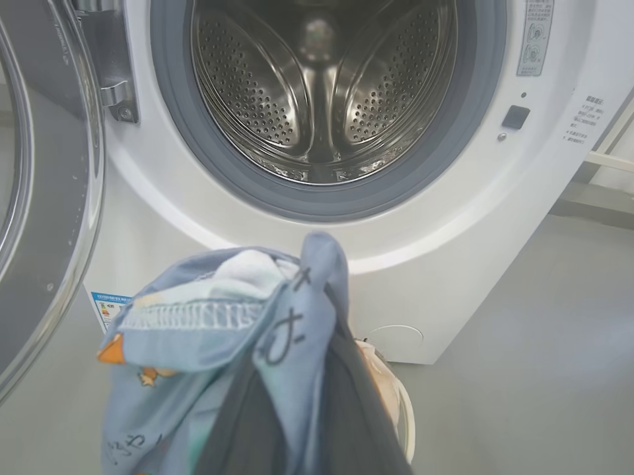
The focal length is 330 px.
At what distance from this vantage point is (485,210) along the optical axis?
388 millimetres

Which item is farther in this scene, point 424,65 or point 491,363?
point 491,363

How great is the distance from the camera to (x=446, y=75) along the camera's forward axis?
33.7 centimetres

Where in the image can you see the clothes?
[199,317]

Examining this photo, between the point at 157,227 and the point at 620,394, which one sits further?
the point at 620,394

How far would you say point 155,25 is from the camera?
0.268 meters

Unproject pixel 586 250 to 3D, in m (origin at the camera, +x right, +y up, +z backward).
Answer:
(0.933, -0.045, -1.116)

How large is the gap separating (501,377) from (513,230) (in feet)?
1.276

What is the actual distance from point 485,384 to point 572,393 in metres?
0.193

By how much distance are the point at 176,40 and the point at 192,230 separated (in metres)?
0.205

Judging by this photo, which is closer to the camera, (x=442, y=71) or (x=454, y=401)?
(x=442, y=71)

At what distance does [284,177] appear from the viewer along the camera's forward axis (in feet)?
1.321

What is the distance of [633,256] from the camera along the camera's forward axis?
1145 mm

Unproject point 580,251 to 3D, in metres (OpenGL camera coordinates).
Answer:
(0.901, -0.047, -1.102)

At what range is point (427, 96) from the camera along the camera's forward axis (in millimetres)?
363

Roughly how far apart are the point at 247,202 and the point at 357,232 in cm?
14.5

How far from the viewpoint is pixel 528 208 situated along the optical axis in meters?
0.386

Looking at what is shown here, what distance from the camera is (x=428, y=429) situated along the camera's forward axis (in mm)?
536
